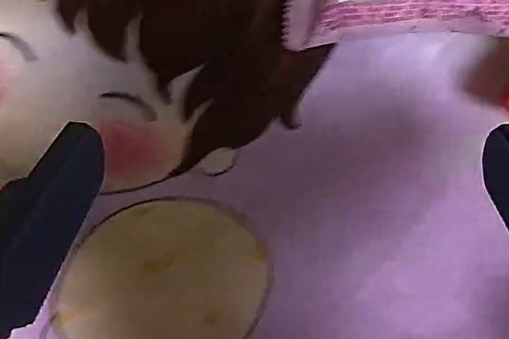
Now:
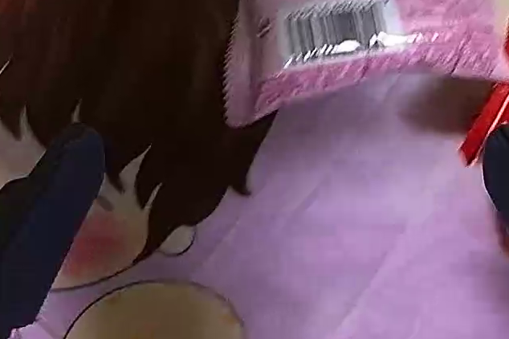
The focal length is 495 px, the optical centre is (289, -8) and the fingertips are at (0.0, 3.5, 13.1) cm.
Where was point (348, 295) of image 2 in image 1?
[380, 248]
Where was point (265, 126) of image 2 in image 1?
[320, 59]
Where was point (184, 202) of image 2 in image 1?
[229, 124]
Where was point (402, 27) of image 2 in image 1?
out of view
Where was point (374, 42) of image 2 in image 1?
out of view
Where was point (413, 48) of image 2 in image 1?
out of view
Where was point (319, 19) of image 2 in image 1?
out of view
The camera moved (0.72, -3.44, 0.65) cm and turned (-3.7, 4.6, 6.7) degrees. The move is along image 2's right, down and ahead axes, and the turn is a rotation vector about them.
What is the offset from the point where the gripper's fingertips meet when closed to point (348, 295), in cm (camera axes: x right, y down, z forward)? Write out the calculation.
Same point in image 1: (380, 248)
Lens distortion: too large to triangulate
Estimated depth ≈ 15.2 cm
Right of the camera ≈ 2.1 cm
Down from the camera ≈ 10.8 cm
Offset = (right, down, depth) − fingertips = (2.1, 10.8, 15.2) − (0.0, 3.5, 13.1) = (2.1, 7.3, 2.1) cm
Would closing now pinch that exact spot? no
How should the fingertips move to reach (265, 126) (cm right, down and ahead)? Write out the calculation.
Same point in image 1: (320, 59)
Lens distortion: small
With the camera's turn undone = (320, 59) rotated by (3.7, -4.6, -6.7) degrees = (286, 25)
Shift in y = 25 − 126 = -101 px
Pixels from centre = 25 − (-8) = 33 px
Depth = (focal length × move down − pixels from centre × move ahead) ÷ shift = (495 × (-3.44) − 33 × 0.65) ÷ (-101) = (-1702.8 − 21.45) ÷ (-101) = -1724.25 ÷ (-101) = 17.1 cm
Right of the camera = (x − centre x) × depth ÷ focal length = (265 − 289) × 17.1 ÷ 495 = -0.8 cm
Down from the camera = (y − centre y) × depth ÷ focal length = (126 − (-8)) × 17.1 ÷ 495 = 4.6 cm
Offset = (right, down, depth) − fingertips = (-0.8, 4.6, 17.1) − (0.0, 3.5, 13.1) = (-0.8, 1.1, 4.0) cm
Would closing now pinch that exact spot? no
